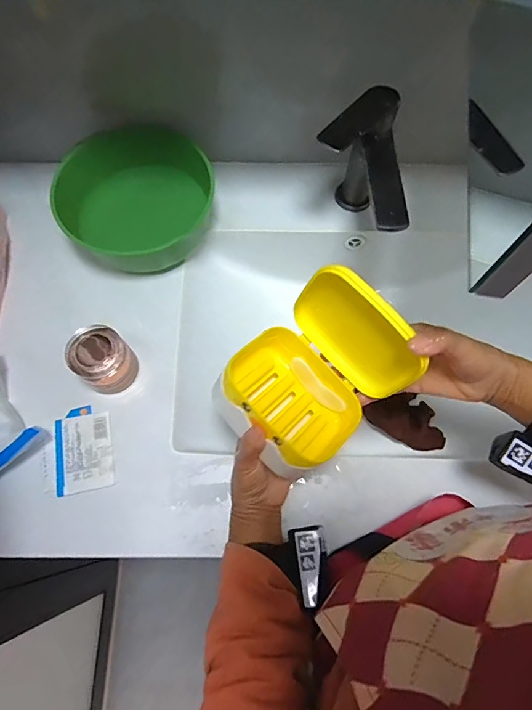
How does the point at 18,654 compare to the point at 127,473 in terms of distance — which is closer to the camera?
the point at 127,473

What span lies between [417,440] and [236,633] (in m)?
0.351

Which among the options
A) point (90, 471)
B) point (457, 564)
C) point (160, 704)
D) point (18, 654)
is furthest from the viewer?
point (160, 704)

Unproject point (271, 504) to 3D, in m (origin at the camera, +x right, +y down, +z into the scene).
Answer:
(0.005, 0.151, 0.417)

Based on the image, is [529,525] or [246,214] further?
[246,214]

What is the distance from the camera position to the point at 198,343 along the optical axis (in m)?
0.549

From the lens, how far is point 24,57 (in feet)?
1.673

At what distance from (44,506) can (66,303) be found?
0.805 ft

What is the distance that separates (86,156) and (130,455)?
1.229 ft

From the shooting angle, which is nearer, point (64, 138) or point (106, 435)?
point (106, 435)

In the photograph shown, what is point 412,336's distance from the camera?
1.085ft

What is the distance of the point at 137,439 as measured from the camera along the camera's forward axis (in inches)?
19.02

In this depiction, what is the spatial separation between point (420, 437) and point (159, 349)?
1.231 feet

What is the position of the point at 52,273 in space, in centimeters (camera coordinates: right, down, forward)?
(-27.9, -10.7, 54.0)

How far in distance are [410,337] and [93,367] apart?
1.070 ft

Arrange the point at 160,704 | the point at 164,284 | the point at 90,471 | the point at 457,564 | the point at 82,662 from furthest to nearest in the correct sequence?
1. the point at 160,704
2. the point at 82,662
3. the point at 164,284
4. the point at 90,471
5. the point at 457,564

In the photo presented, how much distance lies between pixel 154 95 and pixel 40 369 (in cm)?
39.8

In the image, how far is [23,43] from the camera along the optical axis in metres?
0.497

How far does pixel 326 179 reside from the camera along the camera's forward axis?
0.620 m

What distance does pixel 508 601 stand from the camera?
0.648 ft

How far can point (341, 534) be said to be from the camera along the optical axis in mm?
441

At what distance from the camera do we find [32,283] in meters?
0.534

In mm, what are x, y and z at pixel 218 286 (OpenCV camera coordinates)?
(-67, -98, 591)
